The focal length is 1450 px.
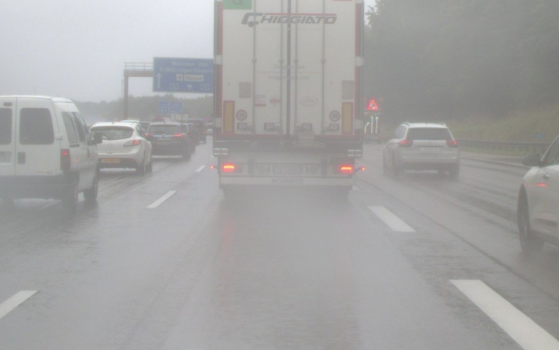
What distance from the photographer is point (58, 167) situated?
2310cm

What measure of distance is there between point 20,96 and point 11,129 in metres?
0.54

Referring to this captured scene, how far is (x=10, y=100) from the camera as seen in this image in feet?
75.9

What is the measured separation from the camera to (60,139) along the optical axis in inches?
910

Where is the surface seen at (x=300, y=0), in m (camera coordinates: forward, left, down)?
(24.77, -0.35, -2.96)

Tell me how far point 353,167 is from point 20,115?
5764mm

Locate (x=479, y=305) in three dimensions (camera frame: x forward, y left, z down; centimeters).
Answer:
(1221, -168, 108)

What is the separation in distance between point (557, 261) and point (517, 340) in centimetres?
243

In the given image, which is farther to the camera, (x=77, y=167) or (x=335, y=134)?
(x=335, y=134)

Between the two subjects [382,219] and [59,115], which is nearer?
[59,115]

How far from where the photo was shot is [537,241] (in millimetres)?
12600

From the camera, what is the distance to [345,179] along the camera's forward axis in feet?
81.9

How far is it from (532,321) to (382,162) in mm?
13913

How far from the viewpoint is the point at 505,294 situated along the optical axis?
41.3ft

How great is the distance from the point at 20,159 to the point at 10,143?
0.40m

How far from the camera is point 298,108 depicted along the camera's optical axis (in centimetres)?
2489

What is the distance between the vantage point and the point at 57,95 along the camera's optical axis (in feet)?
75.6

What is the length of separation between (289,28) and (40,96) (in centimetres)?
446

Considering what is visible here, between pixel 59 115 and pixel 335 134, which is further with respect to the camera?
pixel 335 134

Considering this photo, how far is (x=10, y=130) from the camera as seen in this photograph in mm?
23095

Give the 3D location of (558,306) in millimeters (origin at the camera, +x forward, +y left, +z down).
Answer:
(12596, -2419, 1132)
